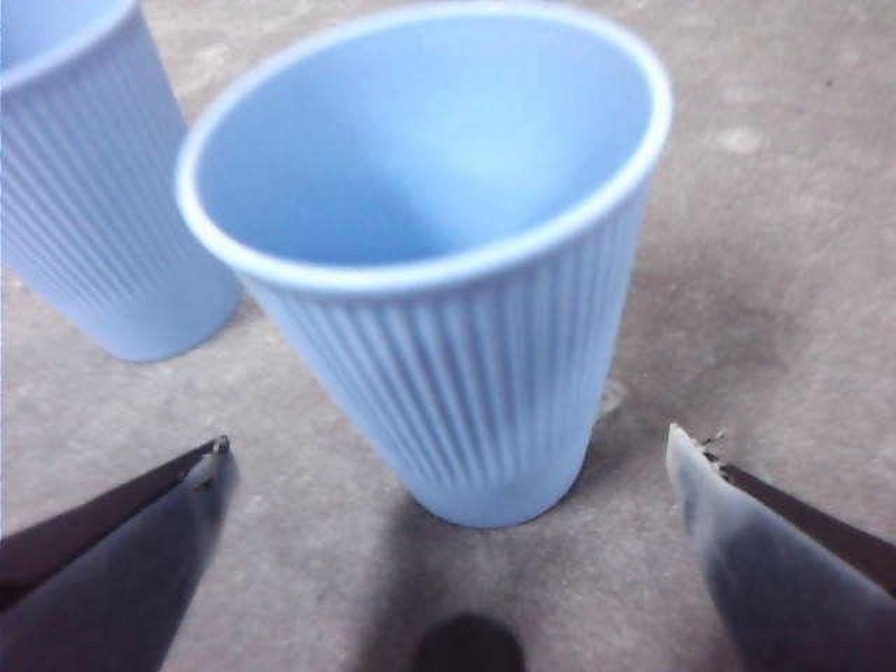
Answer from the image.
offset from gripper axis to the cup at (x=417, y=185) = left 1 centimetre / up 5 centimetres
